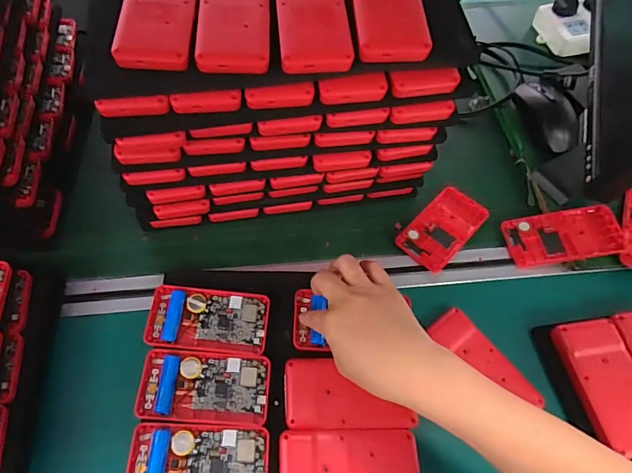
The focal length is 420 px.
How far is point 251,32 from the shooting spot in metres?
0.350

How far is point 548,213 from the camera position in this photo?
20.81 inches

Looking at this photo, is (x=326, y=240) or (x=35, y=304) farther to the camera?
(x=326, y=240)

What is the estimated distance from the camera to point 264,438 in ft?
1.270

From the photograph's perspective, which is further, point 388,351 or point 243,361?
point 243,361

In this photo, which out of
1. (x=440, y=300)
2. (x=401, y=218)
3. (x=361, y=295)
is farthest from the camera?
(x=401, y=218)

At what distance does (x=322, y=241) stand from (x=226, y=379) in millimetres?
192

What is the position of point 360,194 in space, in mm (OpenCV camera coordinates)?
(54, -53, 527)

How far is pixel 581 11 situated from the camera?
650mm

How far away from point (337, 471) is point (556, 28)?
2.228ft

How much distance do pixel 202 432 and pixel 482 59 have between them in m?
0.634

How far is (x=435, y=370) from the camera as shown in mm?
318

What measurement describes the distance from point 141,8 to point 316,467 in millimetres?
427

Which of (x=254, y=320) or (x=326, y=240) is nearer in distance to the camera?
(x=254, y=320)

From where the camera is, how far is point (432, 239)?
51.3cm

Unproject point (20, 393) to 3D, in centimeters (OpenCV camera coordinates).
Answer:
(-26.9, 14.3, 37.2)

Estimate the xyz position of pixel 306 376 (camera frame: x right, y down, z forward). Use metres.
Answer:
(-0.010, 0.133, 0.410)

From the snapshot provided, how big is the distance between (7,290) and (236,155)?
25.5 cm

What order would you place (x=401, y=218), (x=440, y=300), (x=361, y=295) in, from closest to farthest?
(x=361, y=295)
(x=440, y=300)
(x=401, y=218)

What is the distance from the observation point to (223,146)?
1.346 feet

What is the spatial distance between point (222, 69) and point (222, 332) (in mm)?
255

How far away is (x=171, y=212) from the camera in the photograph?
1.523ft

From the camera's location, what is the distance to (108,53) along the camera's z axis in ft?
1.077
